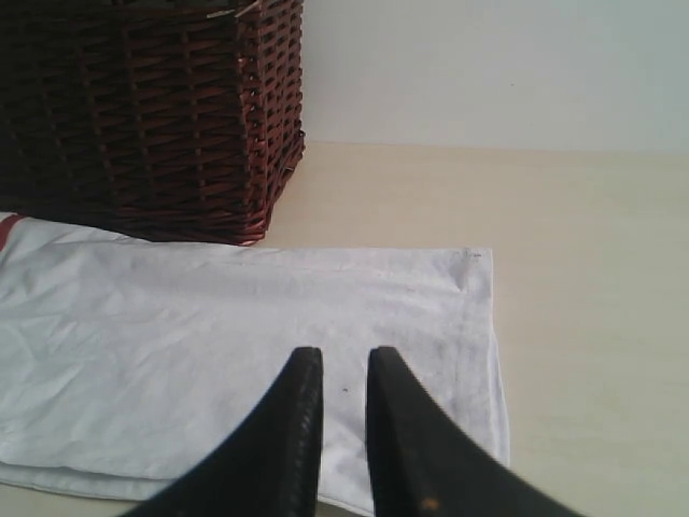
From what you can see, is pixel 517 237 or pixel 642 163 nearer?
pixel 517 237

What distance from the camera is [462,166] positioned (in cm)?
60.6

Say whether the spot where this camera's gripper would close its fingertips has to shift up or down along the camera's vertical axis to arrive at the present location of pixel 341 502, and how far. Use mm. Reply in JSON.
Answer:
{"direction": "down", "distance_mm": 104}

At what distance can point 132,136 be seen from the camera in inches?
16.75

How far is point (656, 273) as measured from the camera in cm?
44.1

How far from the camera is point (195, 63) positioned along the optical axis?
388 mm

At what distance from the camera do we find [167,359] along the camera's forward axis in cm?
35.5

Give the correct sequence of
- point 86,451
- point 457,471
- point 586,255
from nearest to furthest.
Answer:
point 457,471 → point 86,451 → point 586,255

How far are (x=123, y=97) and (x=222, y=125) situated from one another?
75mm

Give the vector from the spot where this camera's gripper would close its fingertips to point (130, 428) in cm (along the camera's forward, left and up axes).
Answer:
(19.2, 12.3, -7.9)

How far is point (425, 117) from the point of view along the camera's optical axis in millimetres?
636

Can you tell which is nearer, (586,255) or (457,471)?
(457,471)

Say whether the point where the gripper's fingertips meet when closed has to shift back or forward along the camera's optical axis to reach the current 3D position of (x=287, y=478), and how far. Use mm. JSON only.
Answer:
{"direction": "back", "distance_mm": 52}

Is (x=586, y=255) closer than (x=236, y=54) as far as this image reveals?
No

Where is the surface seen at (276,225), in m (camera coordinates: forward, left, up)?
(0.500, 0.063, 0.012)

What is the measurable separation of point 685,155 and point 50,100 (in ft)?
2.169

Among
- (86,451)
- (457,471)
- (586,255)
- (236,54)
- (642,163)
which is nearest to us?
(457,471)

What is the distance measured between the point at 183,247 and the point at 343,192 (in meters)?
0.185

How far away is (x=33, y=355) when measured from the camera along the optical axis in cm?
35.7

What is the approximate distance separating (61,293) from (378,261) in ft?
0.803

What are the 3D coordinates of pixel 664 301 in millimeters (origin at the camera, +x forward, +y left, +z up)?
(411, -247, -48)

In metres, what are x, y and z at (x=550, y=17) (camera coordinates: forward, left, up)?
(0.555, -0.215, 0.228)

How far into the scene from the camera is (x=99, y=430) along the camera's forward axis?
0.310 m

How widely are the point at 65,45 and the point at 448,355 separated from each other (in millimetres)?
350

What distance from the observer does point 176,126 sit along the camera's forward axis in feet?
1.373

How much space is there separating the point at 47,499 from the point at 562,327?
1.106 ft

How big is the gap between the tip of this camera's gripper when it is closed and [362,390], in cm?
22.3
